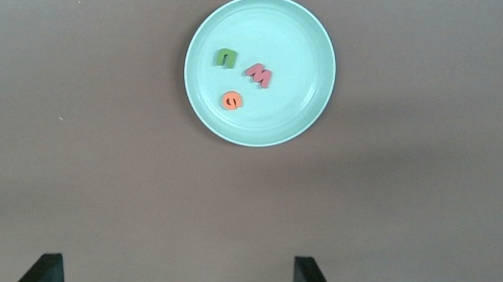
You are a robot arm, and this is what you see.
Q1. Tell me how the hand must move, in its own frame, to be at the blue plate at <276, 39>.
A1. Roughly 11 centimeters to the right, 13 centimeters up and 37 centimeters forward.

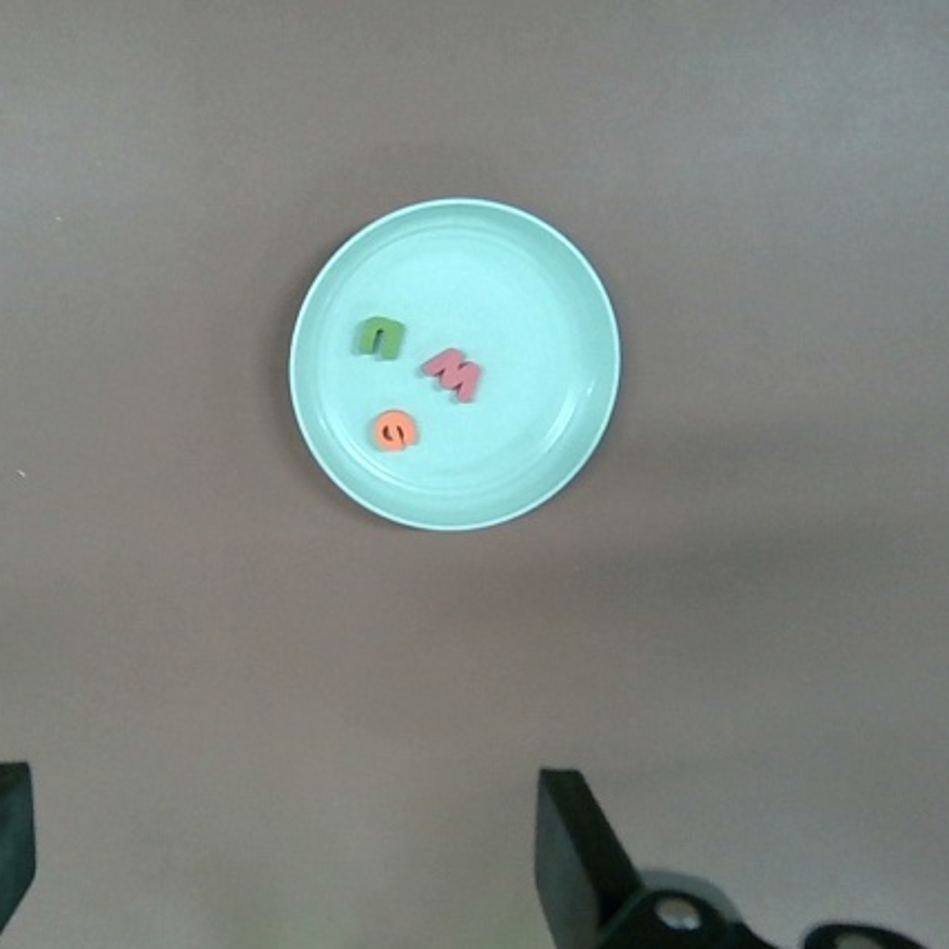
Q2. Tell me how the hand must move, in its own frame, to be at the blue plate at <480, 278>.
A2. Roughly 9 centimeters to the right, 14 centimeters up and 37 centimeters forward.

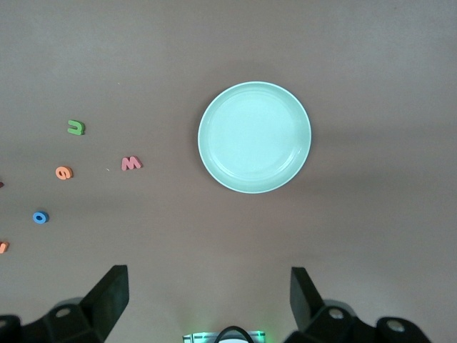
Q3. Tell me how the hand must move, in its own frame, to be at the blue plate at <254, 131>.
A3. Roughly 6 centimeters to the right, 9 centimeters up and 35 centimeters forward.

